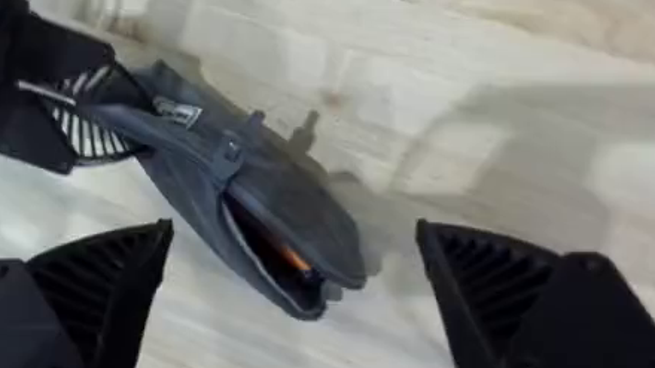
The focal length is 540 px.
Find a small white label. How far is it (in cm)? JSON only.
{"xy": [177, 112], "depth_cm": 37.0}
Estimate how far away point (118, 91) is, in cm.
34.8
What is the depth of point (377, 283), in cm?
41.5
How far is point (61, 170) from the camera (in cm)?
33.9
